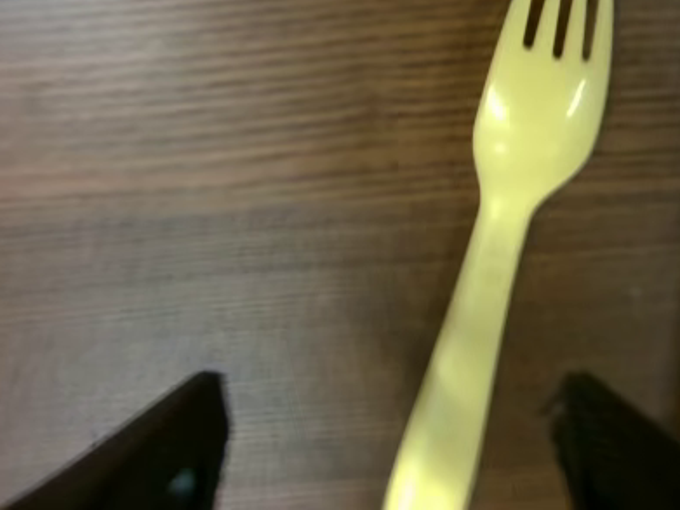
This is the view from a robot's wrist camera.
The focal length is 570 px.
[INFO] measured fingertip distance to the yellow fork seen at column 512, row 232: 4.9 cm
